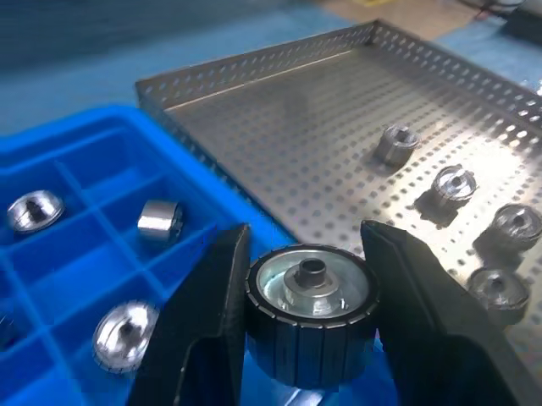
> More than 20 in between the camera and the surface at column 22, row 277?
no
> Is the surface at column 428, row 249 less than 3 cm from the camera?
no
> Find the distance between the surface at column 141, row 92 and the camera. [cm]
approximately 30.7 cm
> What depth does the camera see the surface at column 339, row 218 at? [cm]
approximately 26.8 cm
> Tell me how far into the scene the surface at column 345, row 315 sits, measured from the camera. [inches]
approximately 3.0 in
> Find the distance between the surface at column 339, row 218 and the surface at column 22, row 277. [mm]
approximately 215 mm
